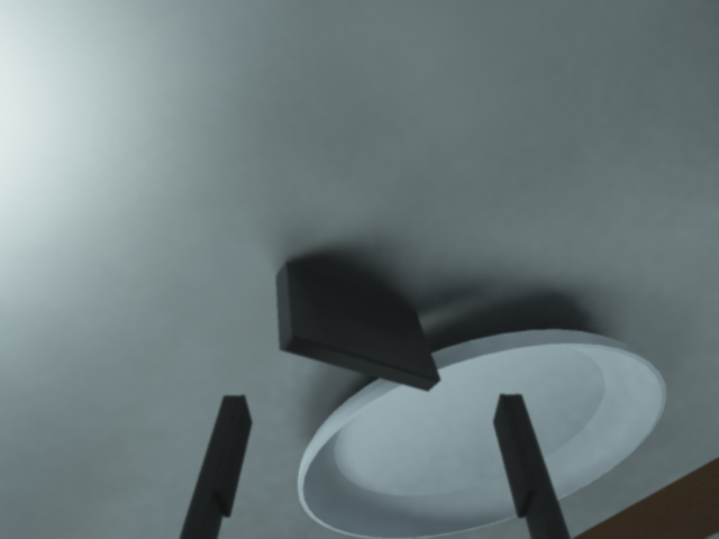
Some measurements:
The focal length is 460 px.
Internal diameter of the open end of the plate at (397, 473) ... 18.4 centimetres
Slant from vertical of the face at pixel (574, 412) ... 90 degrees
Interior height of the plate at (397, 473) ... 1.8 centimetres
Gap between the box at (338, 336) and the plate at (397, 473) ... 0.5 centimetres
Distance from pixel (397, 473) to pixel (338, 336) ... 15.9 centimetres
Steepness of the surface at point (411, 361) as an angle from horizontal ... 90 degrees
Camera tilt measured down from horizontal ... 48 degrees
